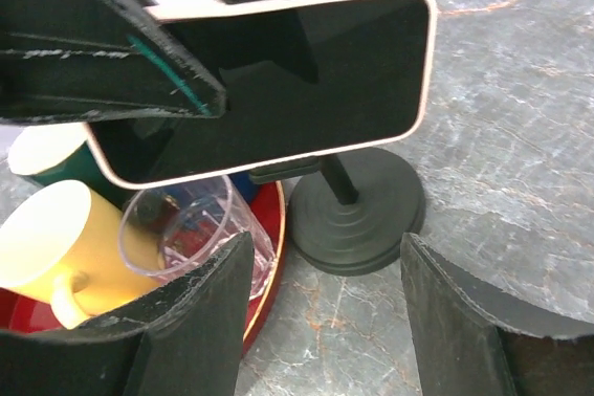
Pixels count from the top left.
Q: In order to align with the yellow handle @ (68, 312), should the arm translate left or right?
A: left
Q: Check: the green mug @ (47, 154) lies to the left of the end effector?
A: yep
Q: Is the phone stand @ (354, 204) still farther away than 7 cm along the line the tool tip is pointing?
A: yep
Q: What is the remaining forward travel for the fingers to reach the yellow handle @ (68, 312), in centimetres? Number only.
A: 2.0
Q: How far do I need to slide sideways to line up with the phone stand @ (354, 204), in centimetres?
A: right: 1.9
